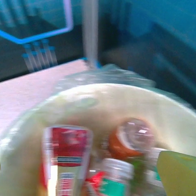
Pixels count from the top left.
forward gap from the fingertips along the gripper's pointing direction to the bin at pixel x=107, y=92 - 14 cm
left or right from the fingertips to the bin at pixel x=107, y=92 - Right
